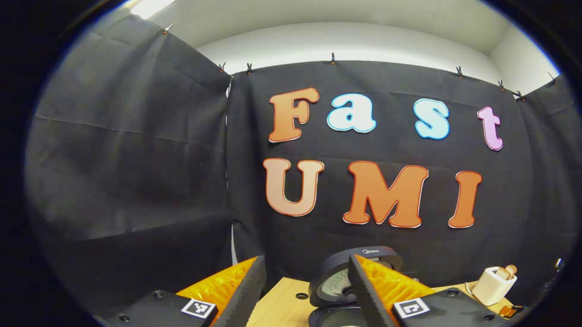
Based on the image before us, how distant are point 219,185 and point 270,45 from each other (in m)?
1.10

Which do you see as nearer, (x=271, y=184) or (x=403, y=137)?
(x=403, y=137)

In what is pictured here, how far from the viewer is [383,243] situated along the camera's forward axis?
0.71m

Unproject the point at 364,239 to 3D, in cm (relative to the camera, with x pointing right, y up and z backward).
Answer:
(32.9, -39.0, -74.7)

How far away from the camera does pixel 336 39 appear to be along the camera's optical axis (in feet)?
3.12

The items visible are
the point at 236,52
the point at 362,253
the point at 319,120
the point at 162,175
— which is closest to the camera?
the point at 362,253

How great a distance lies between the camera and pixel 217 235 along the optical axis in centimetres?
89.2

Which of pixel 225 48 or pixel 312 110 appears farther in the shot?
pixel 225 48

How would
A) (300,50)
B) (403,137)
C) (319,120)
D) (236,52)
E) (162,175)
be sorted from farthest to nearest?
(236,52) → (300,50) → (319,120) → (403,137) → (162,175)

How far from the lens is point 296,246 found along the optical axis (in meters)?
0.89

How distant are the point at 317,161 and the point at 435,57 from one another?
1.08 meters

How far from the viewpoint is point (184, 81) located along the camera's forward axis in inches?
28.81

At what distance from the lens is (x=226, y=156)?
105.0 cm

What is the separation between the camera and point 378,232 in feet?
2.38

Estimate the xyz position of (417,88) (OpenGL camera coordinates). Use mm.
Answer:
(631, 456, -738)

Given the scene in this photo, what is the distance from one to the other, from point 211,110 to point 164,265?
2.939 feet

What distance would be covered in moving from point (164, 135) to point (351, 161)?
0.82 meters

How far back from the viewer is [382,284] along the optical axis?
7.9cm

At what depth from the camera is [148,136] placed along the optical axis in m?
0.57

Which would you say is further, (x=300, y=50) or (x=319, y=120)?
(x=300, y=50)

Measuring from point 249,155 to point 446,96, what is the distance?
114.8 cm

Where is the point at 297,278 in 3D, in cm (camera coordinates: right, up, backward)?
(2.4, -73.9, -89.5)

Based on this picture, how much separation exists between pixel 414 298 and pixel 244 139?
3.519 feet
